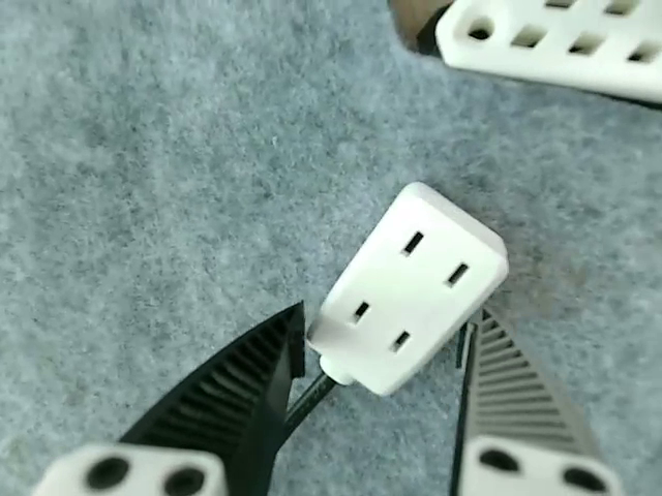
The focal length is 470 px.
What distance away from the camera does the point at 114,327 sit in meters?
0.168

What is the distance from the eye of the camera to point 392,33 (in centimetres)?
12.0

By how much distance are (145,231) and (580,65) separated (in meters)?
0.133

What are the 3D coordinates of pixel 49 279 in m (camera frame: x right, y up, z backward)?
(-0.104, -0.012, -0.174)

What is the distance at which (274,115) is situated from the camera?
0.443ft

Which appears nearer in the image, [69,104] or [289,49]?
[289,49]

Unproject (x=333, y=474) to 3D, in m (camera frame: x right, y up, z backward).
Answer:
(0.001, -0.073, -0.152)

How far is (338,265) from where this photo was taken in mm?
138

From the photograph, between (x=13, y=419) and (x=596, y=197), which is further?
(x=13, y=419)

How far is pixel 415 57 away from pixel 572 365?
8.9 cm

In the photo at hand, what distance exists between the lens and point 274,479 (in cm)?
15.9

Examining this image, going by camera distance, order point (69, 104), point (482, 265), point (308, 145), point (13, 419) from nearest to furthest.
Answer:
point (482, 265)
point (308, 145)
point (69, 104)
point (13, 419)

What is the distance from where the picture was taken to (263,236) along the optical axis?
14.4 cm

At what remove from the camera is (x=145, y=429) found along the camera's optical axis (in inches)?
3.27

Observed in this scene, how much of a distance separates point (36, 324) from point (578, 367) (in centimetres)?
18.7

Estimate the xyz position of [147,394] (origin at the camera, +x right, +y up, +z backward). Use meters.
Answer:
(-0.066, -0.053, -0.170)

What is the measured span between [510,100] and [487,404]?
7.3 centimetres

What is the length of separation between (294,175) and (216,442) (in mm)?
78

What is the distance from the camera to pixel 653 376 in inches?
4.59

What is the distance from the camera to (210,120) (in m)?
0.142

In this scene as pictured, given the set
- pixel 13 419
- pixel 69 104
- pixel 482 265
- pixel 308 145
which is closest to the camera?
pixel 482 265

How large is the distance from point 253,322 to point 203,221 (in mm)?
36
